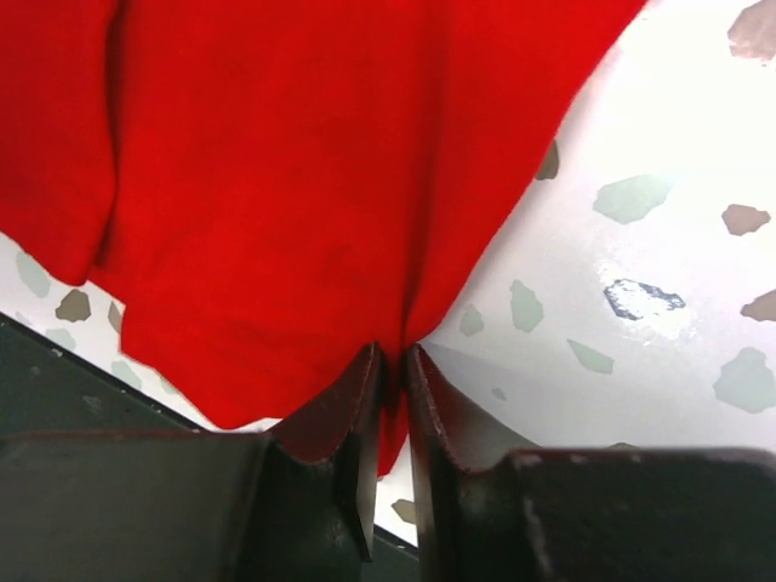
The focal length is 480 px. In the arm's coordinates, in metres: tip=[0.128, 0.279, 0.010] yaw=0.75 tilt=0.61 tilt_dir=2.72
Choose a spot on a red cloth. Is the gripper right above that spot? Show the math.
Red cloth: at (306, 178)
Spot straight below the gripper: (393, 355)
Gap right in the picture ≈ -0.025 m
Gap up in the picture ≈ 0.053 m
Picture right, in the arm's axes = (cos(yaw), sin(yaw)) = (cos(0.75), sin(0.75)) = (0.732, 0.682)
Picture up, in the arm's axes = (-sin(yaw), cos(yaw)) = (-0.682, 0.732)
Move = gap right × picture right + gap up × picture up = -0.025 × (0.732, 0.682) + 0.053 × (-0.682, 0.732) = (-0.054, 0.022) m
New position = tip + move = (0.128, 0.279) + (-0.054, 0.022) = (0.074, 0.301) m
Length of the move = √((-0.054)² + 0.022²) = 0.058 m
Lined up (within 0.02 m)? 0.058 ≥ 0.02, so no
